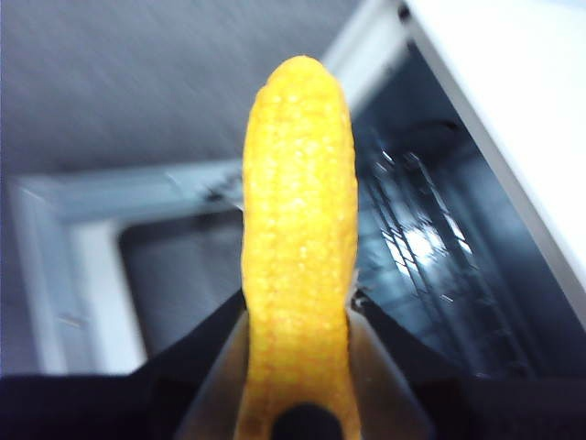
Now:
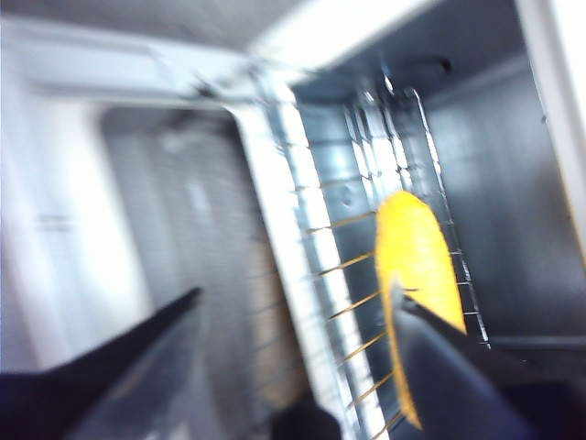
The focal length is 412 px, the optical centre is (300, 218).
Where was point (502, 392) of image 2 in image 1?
on the gripper
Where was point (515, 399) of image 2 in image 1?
on the gripper
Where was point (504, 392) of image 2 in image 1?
on the gripper
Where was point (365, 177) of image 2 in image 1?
[389, 239]
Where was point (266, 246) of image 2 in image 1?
hidden
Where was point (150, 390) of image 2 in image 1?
on the gripper
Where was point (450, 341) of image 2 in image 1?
on the gripper
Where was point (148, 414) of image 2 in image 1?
on the gripper
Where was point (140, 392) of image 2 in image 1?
on the gripper
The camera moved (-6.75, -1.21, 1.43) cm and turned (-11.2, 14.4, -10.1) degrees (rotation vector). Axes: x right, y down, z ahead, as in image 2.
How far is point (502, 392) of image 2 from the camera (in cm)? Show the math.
Same point in image 1: it moves with the camera, so can't triangulate
Depth ≈ 7.4 cm
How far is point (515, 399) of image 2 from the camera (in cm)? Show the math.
Same point in image 1: it moves with the camera, so can't triangulate
Depth ≈ 7.0 cm
